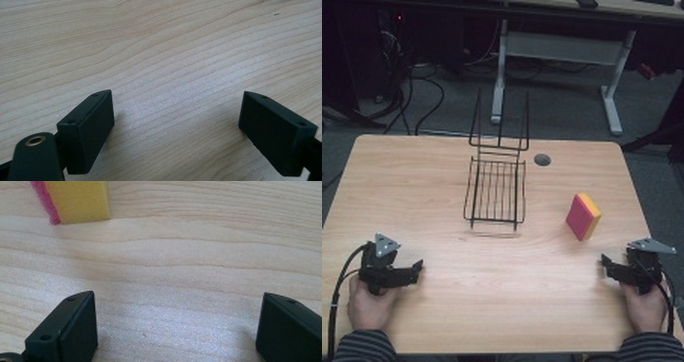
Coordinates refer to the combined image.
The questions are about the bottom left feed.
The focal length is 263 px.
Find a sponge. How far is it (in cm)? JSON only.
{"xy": [72, 187], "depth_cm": 11.8}
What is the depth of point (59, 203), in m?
0.12
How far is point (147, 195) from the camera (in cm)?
14.9
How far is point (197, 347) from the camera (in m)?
0.11
